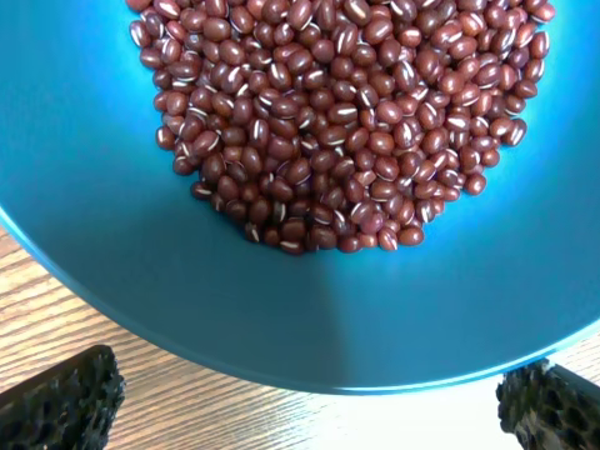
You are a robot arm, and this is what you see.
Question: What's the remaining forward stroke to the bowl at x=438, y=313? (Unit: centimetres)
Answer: Something like 1.1 centimetres.

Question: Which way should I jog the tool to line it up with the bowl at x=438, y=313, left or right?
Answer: Right, I think.

